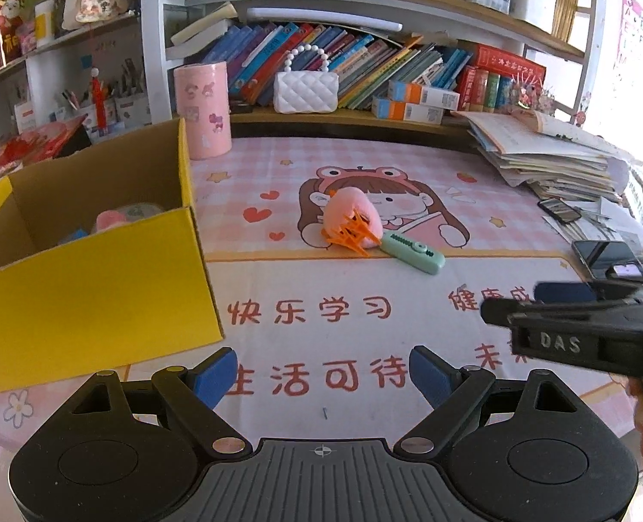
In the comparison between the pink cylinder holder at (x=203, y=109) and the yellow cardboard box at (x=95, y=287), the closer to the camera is the yellow cardboard box.
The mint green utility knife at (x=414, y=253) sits 30.5 cm from the camera.
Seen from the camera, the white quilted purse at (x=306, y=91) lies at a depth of 55.3 cm.
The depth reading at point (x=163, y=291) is 18.0 cm.
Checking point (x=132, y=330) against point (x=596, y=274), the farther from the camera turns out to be point (x=596, y=274).
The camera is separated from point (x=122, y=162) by 29.2 cm.
